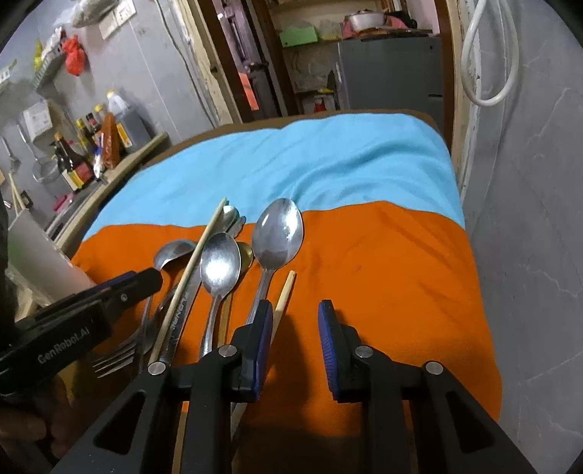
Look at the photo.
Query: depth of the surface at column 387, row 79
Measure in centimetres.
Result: 72.0 centimetres
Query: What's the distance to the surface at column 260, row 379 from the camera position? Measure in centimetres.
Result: 7.1 centimetres
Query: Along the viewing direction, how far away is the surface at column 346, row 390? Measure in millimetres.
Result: 63 millimetres
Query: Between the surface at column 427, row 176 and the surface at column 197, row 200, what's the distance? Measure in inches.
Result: 9.2 inches
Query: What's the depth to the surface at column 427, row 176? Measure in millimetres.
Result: 181 millimetres
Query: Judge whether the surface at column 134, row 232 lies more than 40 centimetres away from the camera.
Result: no
